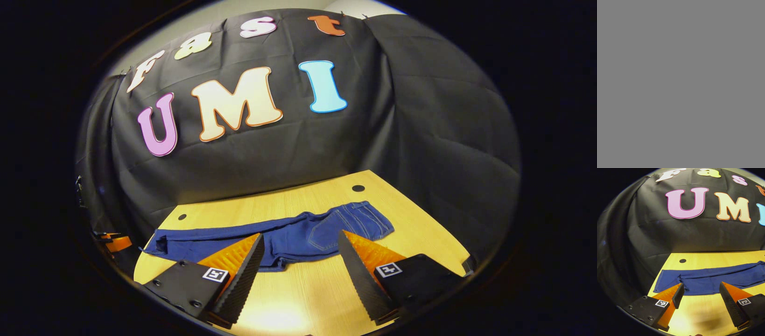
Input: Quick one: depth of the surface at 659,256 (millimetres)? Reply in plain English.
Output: Roughly 720 millimetres from the viewpoint.
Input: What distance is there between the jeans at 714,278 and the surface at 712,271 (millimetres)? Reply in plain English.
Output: Straight line: 63 millimetres.
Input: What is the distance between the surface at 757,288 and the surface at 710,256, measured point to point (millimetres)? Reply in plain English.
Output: That's roughly 436 millimetres.
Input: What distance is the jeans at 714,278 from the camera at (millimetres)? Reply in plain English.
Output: That's 332 millimetres.
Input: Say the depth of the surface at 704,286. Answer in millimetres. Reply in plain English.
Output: The camera is 301 millimetres from the surface at 704,286.
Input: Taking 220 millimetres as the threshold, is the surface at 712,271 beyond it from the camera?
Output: yep
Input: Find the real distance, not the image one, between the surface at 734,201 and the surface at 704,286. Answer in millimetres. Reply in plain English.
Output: ~719 millimetres
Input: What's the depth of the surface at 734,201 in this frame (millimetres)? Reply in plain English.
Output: It's about 338 millimetres away.
